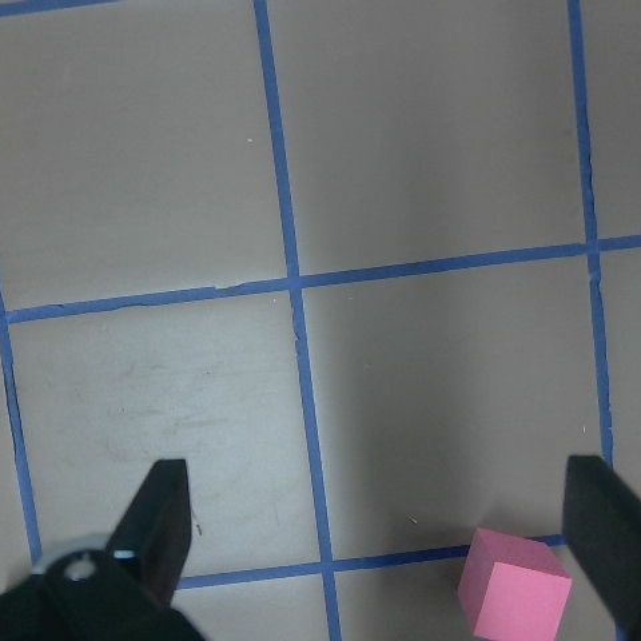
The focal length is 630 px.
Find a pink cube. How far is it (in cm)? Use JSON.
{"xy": [514, 584], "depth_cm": 45.3}
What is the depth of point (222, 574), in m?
0.516
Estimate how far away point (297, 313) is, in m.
0.499
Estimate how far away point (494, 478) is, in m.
0.509
